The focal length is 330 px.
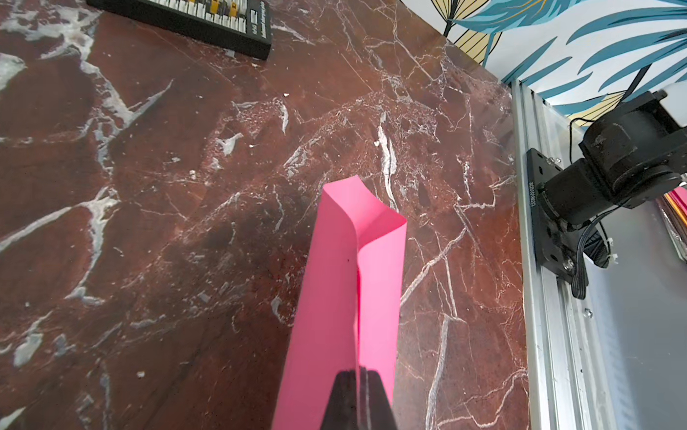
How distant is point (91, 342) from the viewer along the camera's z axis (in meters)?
0.17

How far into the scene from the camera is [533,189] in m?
0.43

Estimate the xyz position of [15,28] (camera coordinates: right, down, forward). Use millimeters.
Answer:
(-222, -119, 225)

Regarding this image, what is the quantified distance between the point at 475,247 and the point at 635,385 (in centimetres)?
21.1

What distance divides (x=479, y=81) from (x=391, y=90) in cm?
23.2

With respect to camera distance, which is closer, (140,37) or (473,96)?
(140,37)

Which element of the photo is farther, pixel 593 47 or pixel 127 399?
pixel 593 47

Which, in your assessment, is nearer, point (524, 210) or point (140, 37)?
point (140, 37)

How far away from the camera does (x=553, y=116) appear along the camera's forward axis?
60.8cm

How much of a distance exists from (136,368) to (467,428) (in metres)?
0.21

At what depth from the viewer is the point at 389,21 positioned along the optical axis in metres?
0.49

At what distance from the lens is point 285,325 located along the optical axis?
0.698 feet

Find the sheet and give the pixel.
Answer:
(345, 285)

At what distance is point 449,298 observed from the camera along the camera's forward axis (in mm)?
284

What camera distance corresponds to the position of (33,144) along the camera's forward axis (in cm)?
19.7

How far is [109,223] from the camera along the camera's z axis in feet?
0.64

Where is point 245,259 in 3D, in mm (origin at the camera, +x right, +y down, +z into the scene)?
(-64, 27, 221)

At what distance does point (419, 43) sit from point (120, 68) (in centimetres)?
41.8
